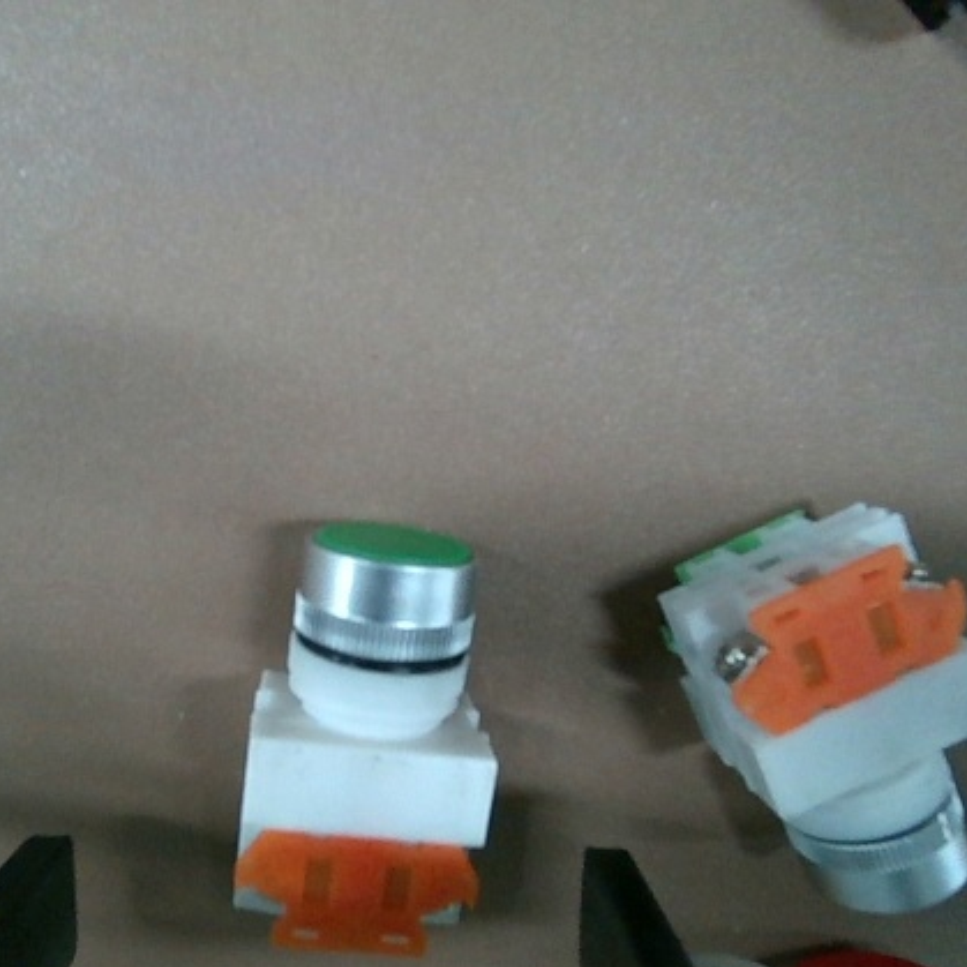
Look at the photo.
how far should the hand go to the side and up or down to be in front of the white green-capped switch at pixel <372, 728>
Report lengths in cm. Count right and down as positive. 0.8, -4.1
